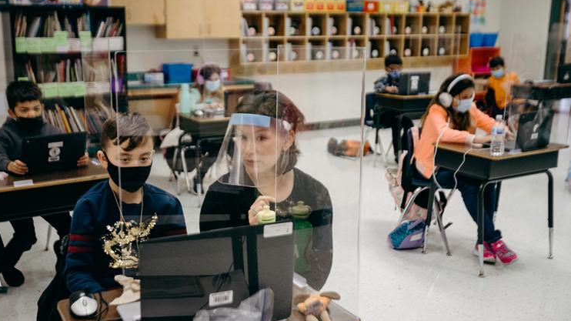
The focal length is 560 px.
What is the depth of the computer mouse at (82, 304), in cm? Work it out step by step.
Endpoints: (69, 304), (98, 304)
Actual span ≈ 7.9 cm
Apparent span = 98 - 69 = 29 px
Depth = focal length * actual span / apparent span = 560 * 7.9 / 29 = 152.6 cm
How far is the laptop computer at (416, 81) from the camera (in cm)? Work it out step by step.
Endpoints: (398, 83), (429, 83)
Actual span ≈ 34.6 cm
Apparent span = 429 - 398 = 31 px
Depth = focal length * actual span / apparent span = 560 * 34.6 / 31 = 625.0 cm
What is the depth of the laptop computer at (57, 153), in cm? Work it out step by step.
Endpoints: (20, 157), (86, 149)
Actual span ≈ 34.8 cm
Apparent span = sqrt((86 - 20)^2 + (157 - 149)^2) = 66 px
Depth = focal length * actual span / apparent span = 560 * 34.8 / 66 = 295.3 cm
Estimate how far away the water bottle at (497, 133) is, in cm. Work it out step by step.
Endpoints: (499, 115), (496, 155)
Actual span ≈ 24.5 cm
Apparent span = sqrt((499 - 496)^2 + (155 - 115)^2) = 40 px
Depth = focal length * actual span / apparent span = 560 * 24.5 / 40 = 343.0 cm
